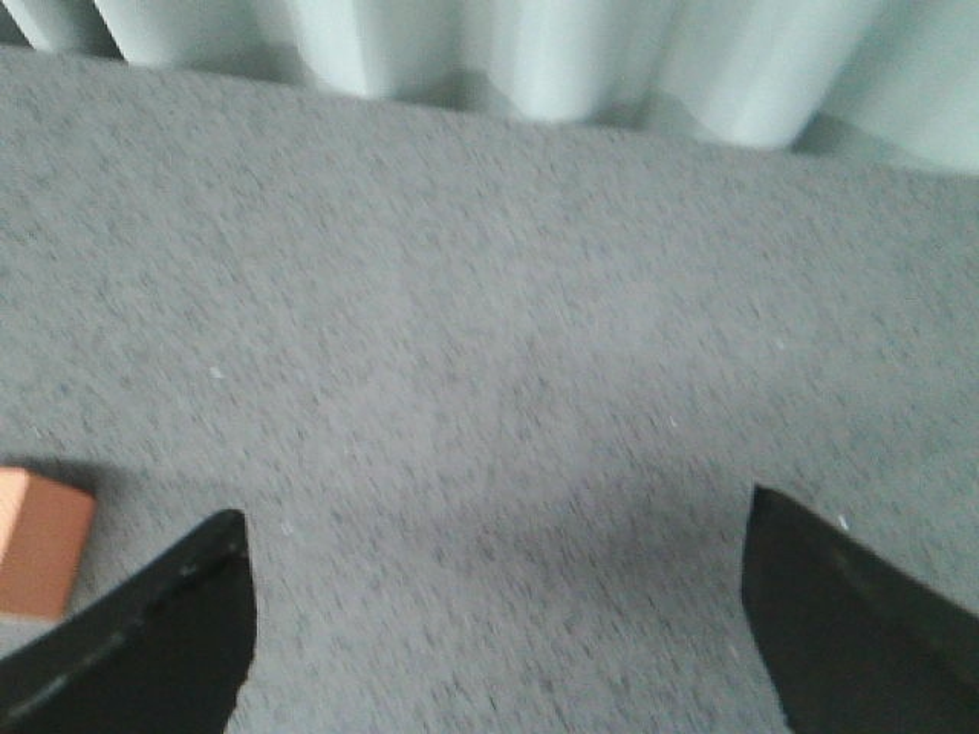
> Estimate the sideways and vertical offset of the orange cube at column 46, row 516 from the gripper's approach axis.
left: 19.6 cm; down: 11.4 cm
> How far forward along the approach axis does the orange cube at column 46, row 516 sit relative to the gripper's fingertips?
18.6 cm
